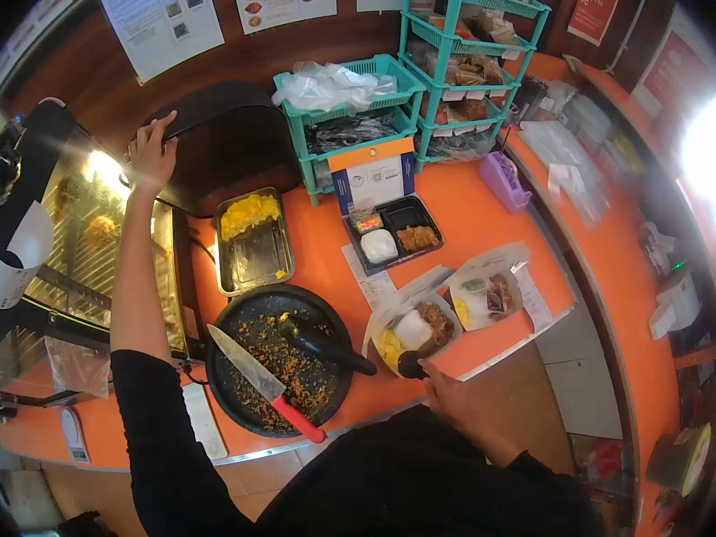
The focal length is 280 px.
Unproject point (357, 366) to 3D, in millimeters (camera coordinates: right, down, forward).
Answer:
(0, 202, 543)

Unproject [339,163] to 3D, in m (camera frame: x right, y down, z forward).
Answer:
(-0.044, -0.246, 0.612)

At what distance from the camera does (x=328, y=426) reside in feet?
1.815

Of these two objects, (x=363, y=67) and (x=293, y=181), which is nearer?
(x=363, y=67)

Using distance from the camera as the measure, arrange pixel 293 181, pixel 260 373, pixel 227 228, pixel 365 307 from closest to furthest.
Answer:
pixel 260 373 → pixel 365 307 → pixel 227 228 → pixel 293 181

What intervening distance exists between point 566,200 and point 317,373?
2.999 ft

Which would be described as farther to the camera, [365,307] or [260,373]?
[365,307]

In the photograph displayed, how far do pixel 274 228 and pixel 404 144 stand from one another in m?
0.424

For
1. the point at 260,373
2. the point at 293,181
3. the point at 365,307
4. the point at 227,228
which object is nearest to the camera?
the point at 260,373

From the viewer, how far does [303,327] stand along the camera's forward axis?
614mm

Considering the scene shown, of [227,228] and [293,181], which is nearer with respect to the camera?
[227,228]

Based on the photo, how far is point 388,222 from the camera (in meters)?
0.730

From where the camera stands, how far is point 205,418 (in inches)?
21.41

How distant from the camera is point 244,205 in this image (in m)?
0.754

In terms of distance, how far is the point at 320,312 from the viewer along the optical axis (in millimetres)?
612

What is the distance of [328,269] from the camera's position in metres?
0.703

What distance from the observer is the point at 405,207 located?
0.755m

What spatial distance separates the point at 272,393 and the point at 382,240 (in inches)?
17.77

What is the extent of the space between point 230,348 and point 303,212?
0.437 meters

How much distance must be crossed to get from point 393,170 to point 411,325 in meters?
0.390

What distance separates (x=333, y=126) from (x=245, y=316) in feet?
1.638

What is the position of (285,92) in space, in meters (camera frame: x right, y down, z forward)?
(-0.154, -0.379, 0.488)

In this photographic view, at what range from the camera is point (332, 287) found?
671 millimetres
